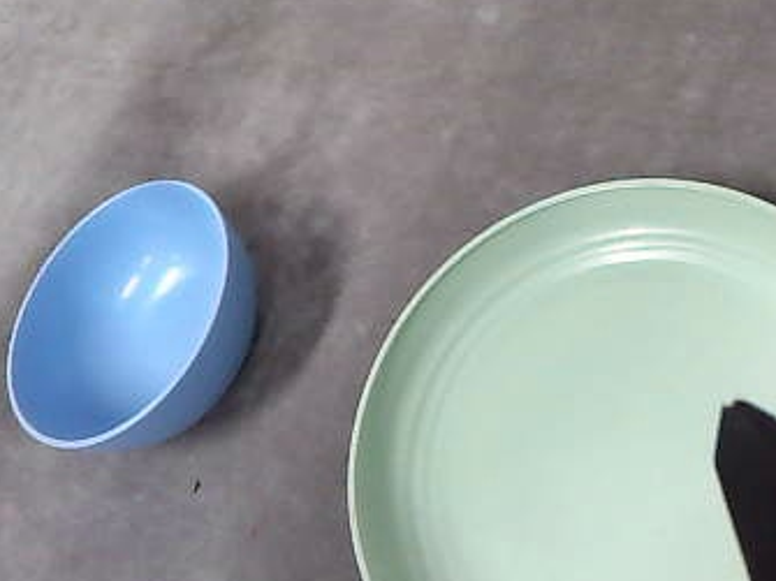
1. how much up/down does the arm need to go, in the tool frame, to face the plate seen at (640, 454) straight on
14.8 centimeters down
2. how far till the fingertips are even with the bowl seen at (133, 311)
37.6 centimeters
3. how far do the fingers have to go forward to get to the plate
20.4 centimeters
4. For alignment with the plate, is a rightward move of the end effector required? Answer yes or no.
Yes
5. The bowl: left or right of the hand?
Left
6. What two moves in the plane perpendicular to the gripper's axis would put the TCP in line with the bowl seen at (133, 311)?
10.4 centimeters left and 18.4 centimeters down
